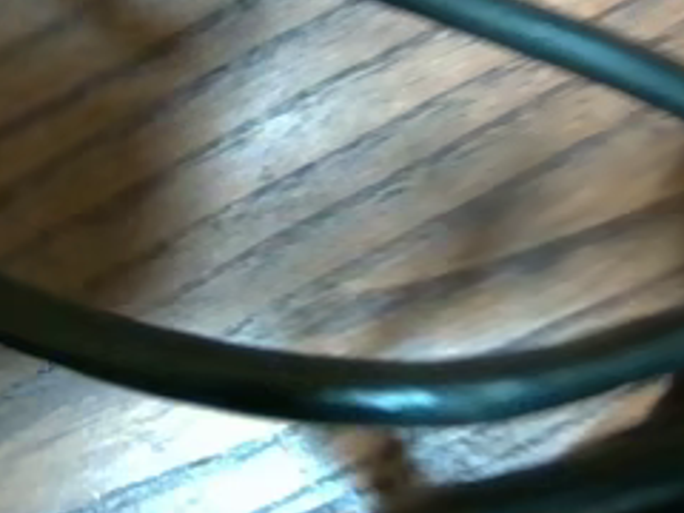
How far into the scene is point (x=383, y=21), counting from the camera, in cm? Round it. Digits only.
11

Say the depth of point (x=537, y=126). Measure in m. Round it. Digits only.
0.12

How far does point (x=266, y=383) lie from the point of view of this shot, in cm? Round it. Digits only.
7

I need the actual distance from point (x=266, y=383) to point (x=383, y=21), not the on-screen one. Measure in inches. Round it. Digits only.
2

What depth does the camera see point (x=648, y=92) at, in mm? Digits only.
119

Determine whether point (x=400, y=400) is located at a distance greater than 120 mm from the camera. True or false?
false

